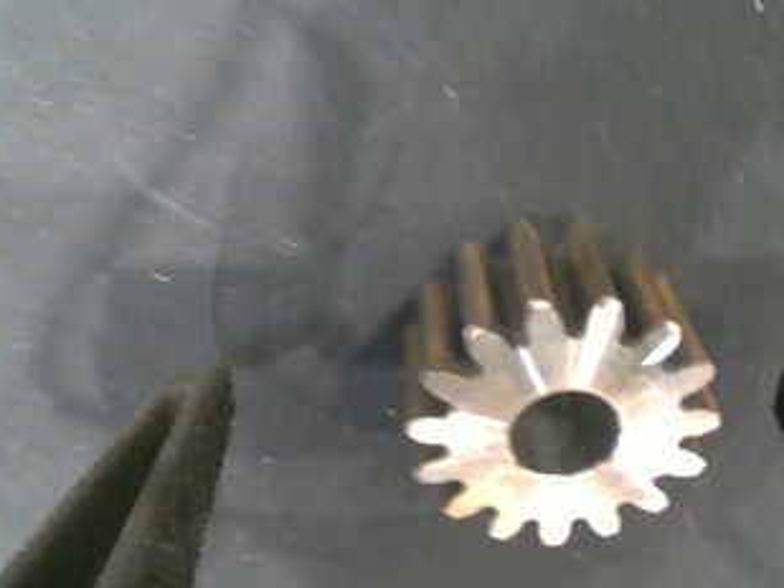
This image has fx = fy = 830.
Could a parallel gripper set to 0.023 m close around the gear near 561,416? Answer yes or no.
No.
